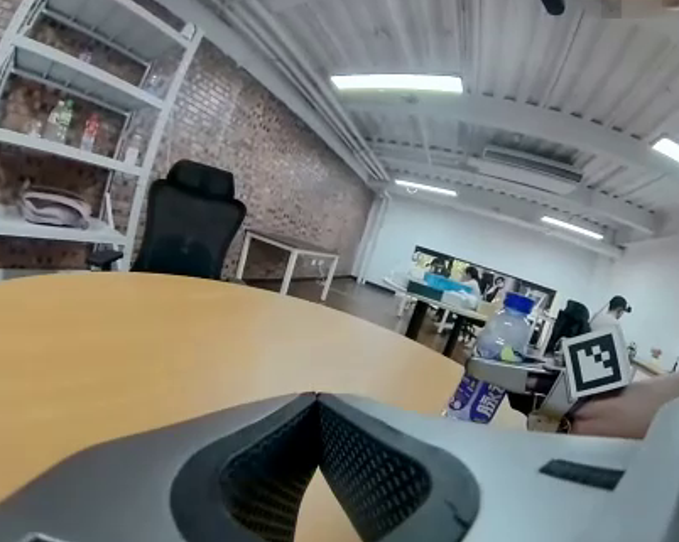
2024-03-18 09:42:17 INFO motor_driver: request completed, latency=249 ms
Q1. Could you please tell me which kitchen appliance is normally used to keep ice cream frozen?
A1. A freezer

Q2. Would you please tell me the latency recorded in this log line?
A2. 249 ms

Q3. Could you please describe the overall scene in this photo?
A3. A gripper is held over a wooden-topped table in a large office-like room with a brick wall and a corrugated ceiling. A black office chair and a white shelving unit stand on the left, while a clear bottle with a blue cap is on the right near a black-and-white square marker. In the background, a few people are around tables with various items on them.

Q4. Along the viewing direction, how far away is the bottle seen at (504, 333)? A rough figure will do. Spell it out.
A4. Twenty-nine centimetres.

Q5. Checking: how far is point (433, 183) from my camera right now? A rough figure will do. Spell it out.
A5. Four hundred ninety-four centimetres.

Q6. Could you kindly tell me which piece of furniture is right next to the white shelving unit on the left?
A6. A black office chair

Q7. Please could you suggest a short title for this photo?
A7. Robot gripper in a brick-walled workspace

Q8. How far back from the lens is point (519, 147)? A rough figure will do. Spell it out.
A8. Three hundred four centimetres.

